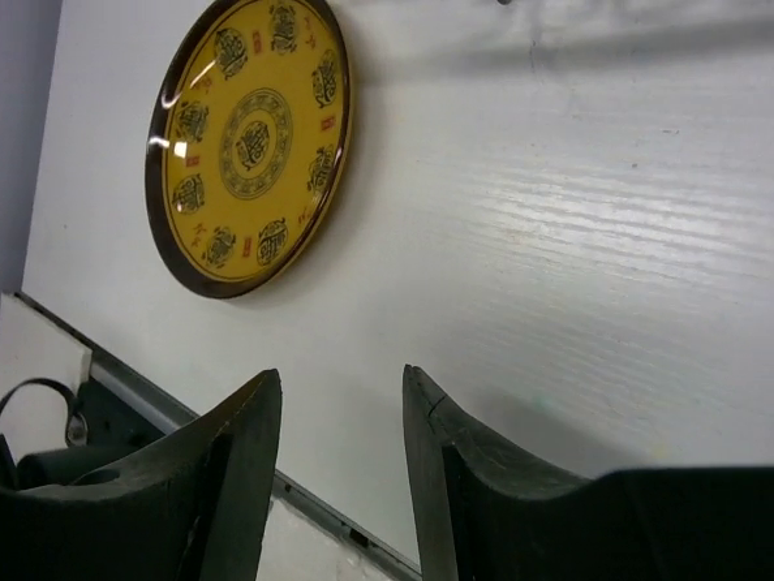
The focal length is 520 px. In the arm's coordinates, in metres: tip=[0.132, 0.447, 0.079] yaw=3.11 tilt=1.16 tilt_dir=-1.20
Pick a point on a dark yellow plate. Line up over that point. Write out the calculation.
Dark yellow plate: pixel (250, 120)
Going straight down, the gripper lands at: (439, 382)
Error right in the picture ~ -0.096 m
Error up in the picture ~ 0.132 m
Picture right, in the arm's axes = (cos(yaw), sin(yaw)) = (cos(3.11), sin(3.11)) = (-1.000, 0.032)
Picture up, in the arm's axes = (-sin(yaw), cos(yaw)) = (-0.032, -1.000)
Move = error right * picture right + error up * picture up = -0.096 * (-1.000, 0.032) + 0.132 * (-0.032, -1.000) = (0.092, -0.135) m
New position = tip + move = (0.132, 0.447) + (0.092, -0.135) = (0.224, 0.312) m
Length of the move = sqrt(0.092**2 + (-0.135)**2) = 0.163 m
Lined up already (within 0.02 m)? 0.163 >= 0.02, so no
